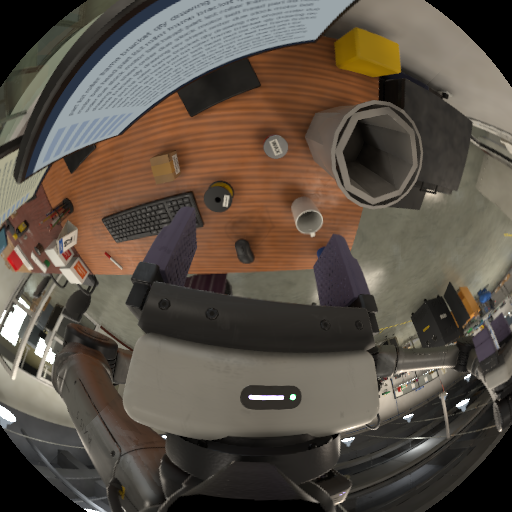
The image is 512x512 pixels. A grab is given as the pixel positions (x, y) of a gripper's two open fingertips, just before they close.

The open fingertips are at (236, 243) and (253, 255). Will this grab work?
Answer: No

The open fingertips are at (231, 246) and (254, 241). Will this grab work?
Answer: Yes

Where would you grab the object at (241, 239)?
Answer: [[234, 251], [255, 248]]

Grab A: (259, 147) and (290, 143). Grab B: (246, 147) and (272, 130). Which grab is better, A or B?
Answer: A

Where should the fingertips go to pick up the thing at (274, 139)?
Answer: [[261, 153], [288, 138]]

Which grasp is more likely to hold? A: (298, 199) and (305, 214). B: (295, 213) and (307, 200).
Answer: A

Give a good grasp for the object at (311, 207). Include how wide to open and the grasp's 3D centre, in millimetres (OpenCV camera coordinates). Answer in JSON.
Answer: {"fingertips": [[290, 213], [318, 206]], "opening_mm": 83, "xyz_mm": [138, -131, 499]}

